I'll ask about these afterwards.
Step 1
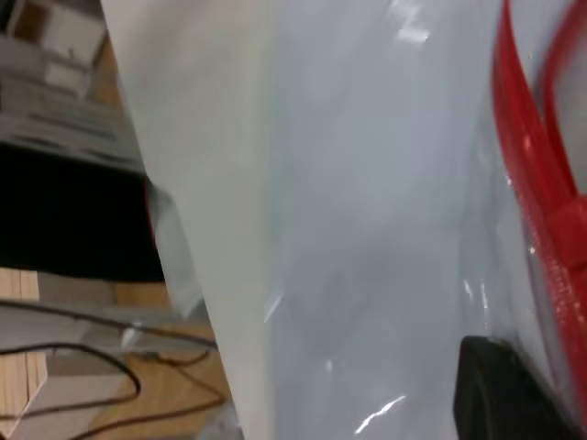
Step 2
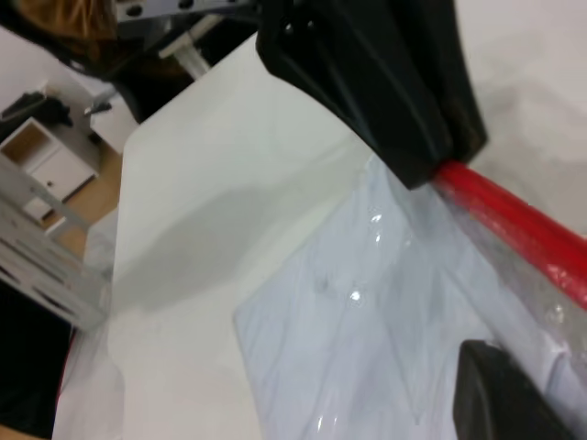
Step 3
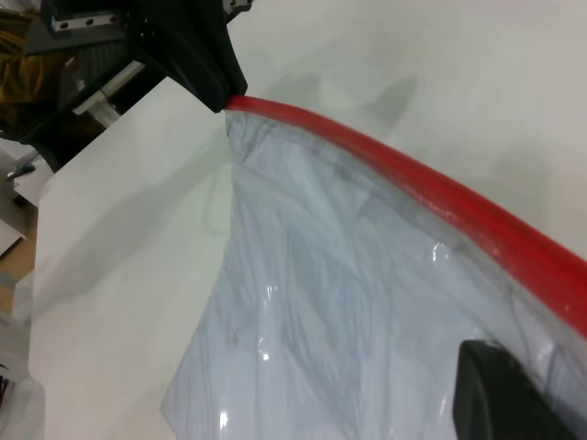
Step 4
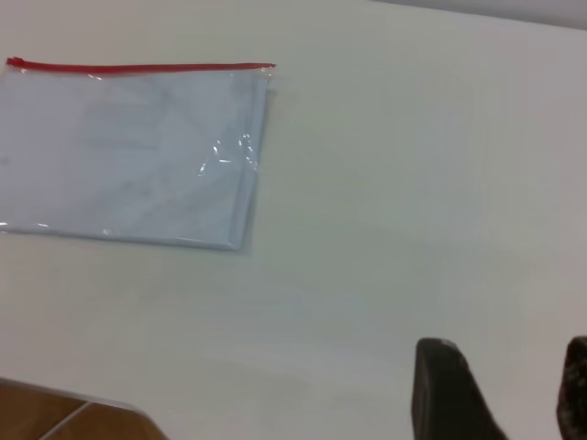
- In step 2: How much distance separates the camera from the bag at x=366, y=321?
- about 33.2 cm
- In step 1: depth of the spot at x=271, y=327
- about 29.9 cm
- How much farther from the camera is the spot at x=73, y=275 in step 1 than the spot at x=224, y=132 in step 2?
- 32.6 cm
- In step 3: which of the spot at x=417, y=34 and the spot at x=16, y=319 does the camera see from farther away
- the spot at x=16, y=319
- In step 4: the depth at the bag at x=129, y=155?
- about 59.7 cm
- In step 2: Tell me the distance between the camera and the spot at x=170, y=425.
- about 39.0 cm
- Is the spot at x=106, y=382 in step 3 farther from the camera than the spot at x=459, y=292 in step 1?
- yes
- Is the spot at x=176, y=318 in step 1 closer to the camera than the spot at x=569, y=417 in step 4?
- no
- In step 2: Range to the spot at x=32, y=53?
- about 258.9 cm
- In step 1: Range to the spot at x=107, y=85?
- about 132.6 cm
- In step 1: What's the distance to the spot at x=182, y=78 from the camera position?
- about 41.5 cm
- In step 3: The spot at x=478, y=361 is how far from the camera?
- about 10.8 cm
